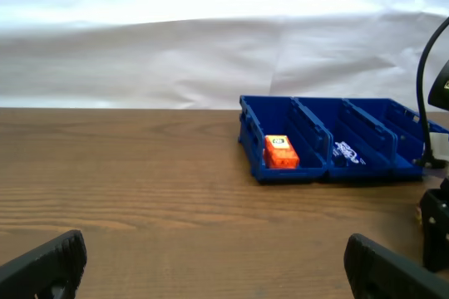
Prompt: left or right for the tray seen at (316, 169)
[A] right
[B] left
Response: A

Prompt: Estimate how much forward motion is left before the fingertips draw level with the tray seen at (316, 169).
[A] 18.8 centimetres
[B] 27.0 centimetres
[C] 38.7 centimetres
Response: B

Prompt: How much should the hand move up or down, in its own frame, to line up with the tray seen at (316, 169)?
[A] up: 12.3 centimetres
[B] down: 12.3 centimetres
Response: B

